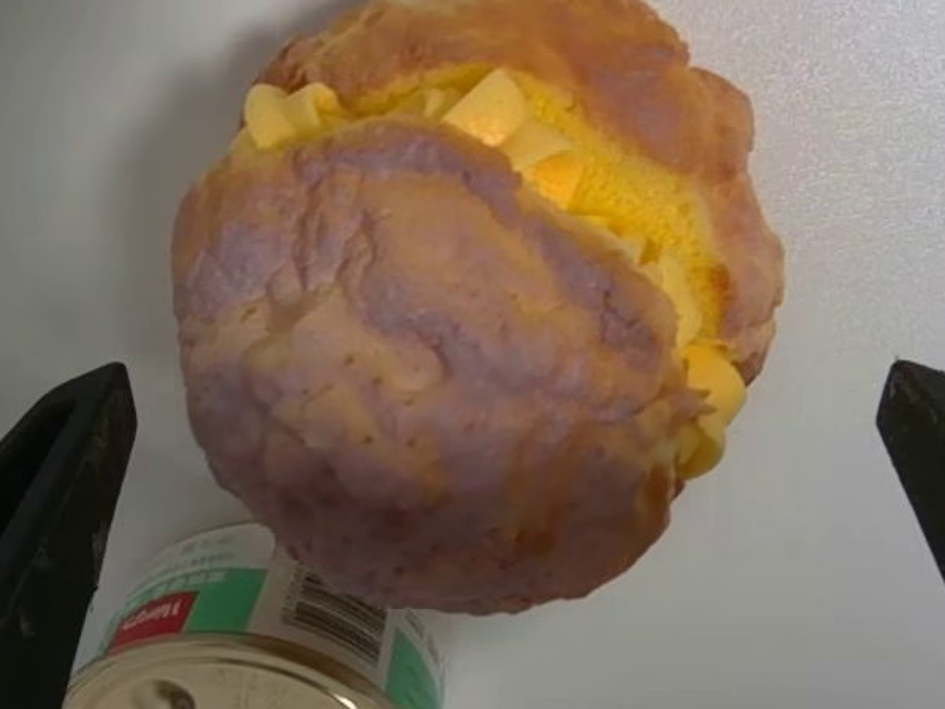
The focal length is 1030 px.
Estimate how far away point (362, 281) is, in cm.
10.1
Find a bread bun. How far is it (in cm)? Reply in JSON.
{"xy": [481, 249], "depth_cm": 9.9}
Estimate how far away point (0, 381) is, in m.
0.17
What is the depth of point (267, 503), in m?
0.11
